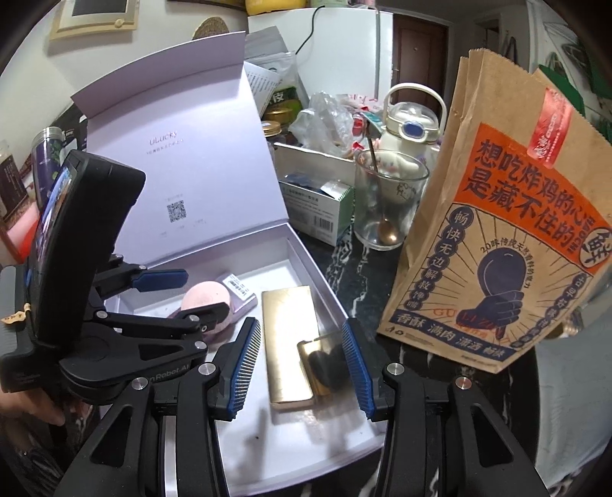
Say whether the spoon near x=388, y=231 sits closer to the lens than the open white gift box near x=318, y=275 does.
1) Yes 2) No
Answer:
2)
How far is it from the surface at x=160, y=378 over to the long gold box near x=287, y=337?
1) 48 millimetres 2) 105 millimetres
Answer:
2)
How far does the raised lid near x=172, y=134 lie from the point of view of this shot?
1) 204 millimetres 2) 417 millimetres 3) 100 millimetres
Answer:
1)
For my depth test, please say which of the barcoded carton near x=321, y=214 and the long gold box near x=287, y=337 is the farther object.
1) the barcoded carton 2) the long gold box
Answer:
1)
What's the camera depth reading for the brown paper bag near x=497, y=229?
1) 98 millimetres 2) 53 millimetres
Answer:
1)
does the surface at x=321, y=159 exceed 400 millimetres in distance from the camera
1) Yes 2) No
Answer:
2)
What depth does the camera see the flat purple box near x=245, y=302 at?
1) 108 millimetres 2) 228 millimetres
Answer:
2)
